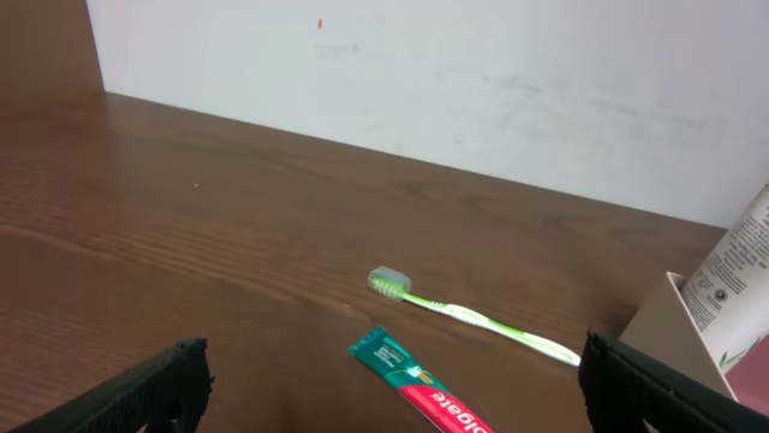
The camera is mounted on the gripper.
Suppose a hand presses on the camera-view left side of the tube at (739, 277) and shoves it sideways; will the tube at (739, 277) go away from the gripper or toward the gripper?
away from the gripper
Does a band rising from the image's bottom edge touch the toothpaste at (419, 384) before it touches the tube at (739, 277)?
yes
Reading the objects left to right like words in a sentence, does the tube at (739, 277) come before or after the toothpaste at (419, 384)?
after
